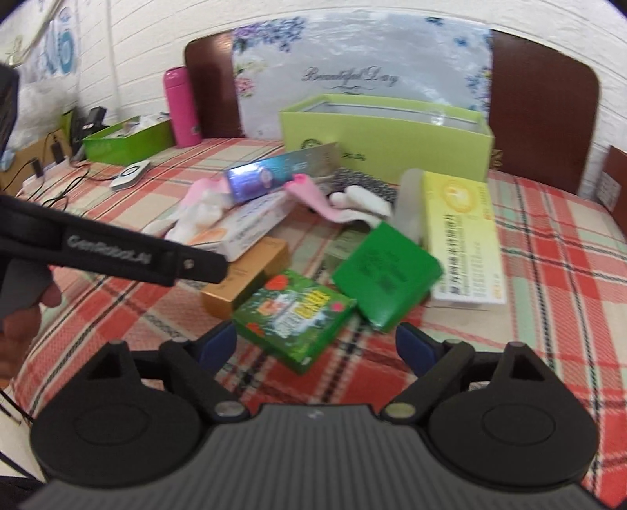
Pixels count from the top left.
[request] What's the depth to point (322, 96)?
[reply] Its depth is about 46.6 cm.
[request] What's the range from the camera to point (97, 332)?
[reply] Approximately 19.6 cm.
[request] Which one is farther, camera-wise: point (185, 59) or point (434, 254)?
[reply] Point (185, 59) lies farther out.
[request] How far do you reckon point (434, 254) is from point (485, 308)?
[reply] It's about 6.6 cm.
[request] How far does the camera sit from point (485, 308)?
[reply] Around 20.6 cm.
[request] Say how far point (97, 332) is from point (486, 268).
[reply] About 32.9 cm apart.
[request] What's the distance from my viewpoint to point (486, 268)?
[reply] Roughly 20.1 cm from the viewpoint.
